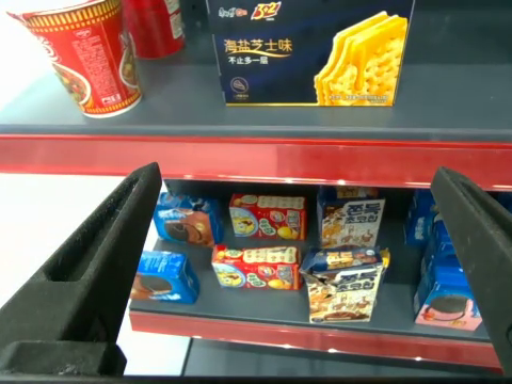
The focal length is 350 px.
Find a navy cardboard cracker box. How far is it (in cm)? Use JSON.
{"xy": [309, 52], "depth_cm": 29.7}
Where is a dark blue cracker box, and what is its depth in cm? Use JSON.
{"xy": [165, 281], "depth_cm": 59.5}
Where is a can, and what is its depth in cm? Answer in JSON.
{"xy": [80, 32], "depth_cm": 29.5}
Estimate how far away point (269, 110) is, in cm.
33.7
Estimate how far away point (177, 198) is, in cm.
69.2
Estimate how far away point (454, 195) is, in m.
0.11
